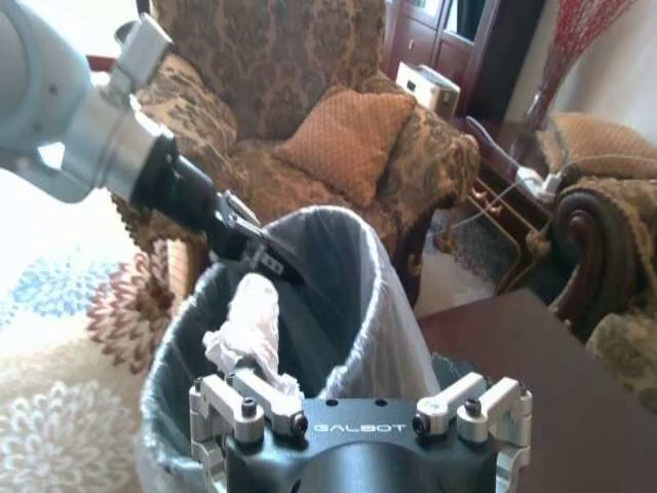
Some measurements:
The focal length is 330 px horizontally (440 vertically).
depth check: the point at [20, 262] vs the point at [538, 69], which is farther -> the point at [538, 69]
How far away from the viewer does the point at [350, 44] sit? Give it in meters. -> 1.53 m
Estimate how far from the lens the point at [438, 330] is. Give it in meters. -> 0.83 m
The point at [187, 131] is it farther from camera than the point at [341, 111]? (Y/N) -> N
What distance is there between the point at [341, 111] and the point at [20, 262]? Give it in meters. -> 1.39 m
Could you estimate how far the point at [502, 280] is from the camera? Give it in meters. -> 1.65 m
